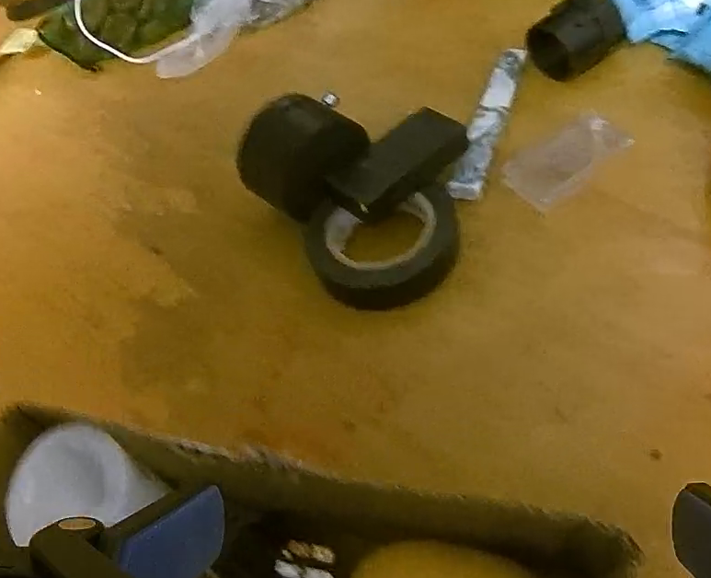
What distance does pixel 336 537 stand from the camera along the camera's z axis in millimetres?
241

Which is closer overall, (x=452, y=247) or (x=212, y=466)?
(x=212, y=466)

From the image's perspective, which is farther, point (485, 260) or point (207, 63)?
point (207, 63)

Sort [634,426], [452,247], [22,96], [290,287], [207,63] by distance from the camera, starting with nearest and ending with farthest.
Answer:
[634,426] < [452,247] < [290,287] < [207,63] < [22,96]

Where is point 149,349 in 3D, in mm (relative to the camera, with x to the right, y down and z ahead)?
(-107, 30, 346)

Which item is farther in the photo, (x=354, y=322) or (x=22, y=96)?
(x=22, y=96)

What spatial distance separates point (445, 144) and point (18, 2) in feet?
1.964

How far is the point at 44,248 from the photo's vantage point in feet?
1.371

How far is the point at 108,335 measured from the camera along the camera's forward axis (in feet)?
1.177

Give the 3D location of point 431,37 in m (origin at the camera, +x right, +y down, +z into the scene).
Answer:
(0.047, -0.168, 0.438)

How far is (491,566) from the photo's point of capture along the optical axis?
199mm

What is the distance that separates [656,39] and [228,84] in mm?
286

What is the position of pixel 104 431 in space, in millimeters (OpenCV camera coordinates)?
(-92, 50, 235)

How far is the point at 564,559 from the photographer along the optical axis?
193 millimetres

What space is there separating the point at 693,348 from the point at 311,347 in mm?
172

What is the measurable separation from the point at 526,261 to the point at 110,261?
23.8 cm

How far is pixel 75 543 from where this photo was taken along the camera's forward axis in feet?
0.282

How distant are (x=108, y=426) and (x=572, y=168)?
0.811ft

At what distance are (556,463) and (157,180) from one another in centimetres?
29.6

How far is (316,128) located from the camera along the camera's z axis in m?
0.322

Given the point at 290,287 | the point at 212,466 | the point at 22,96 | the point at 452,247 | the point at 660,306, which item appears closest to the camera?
the point at 212,466

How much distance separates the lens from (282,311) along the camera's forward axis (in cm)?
33.7

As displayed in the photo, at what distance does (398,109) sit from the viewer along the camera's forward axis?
0.401 meters
